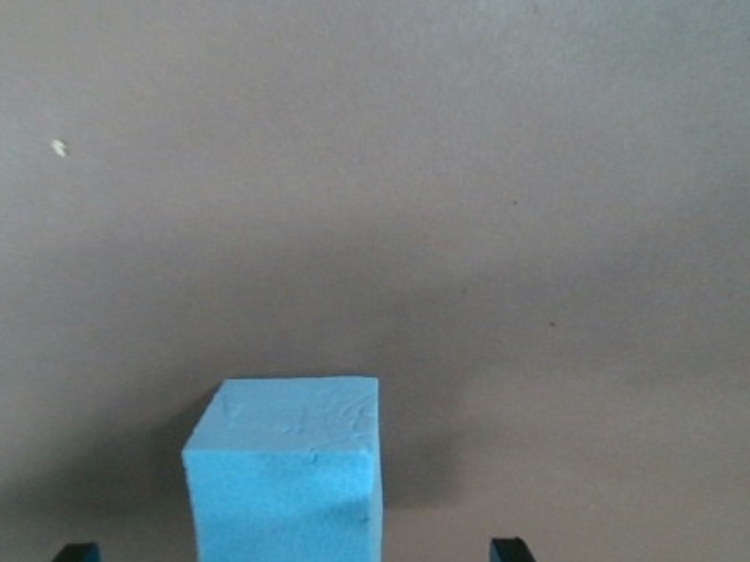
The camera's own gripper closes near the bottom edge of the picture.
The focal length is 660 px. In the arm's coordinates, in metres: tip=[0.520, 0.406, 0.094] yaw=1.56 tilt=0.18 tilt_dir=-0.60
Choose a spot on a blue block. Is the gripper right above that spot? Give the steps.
Blue block: pixel (291, 499)
Spot straight below the gripper: (310, 502)
Error right in the image ≈ -0.005 m
Error up in the image ≈ 0.001 m
Image right, in the arm's axes = (cos(yaw), sin(yaw)) = (cos(1.56), sin(1.56)) = (0.011, 1.000)
Image up, in the arm's axes = (-sin(yaw), cos(yaw)) = (-1.000, 0.011)
Move = error right × image right + error up × image up = -0.005 × (0.011, 1.000) + 0.001 × (-1.000, 0.011) = (-0.001, -0.005) m
New position = tip + move = (0.520, 0.406) + (-0.001, -0.005) = (0.519, 0.401) m
Distance to move = √((-0.001)² + (-0.005)²) = 0.005 m
Lined up (within 0.02 m)? 0.005 < 0.02, so yes
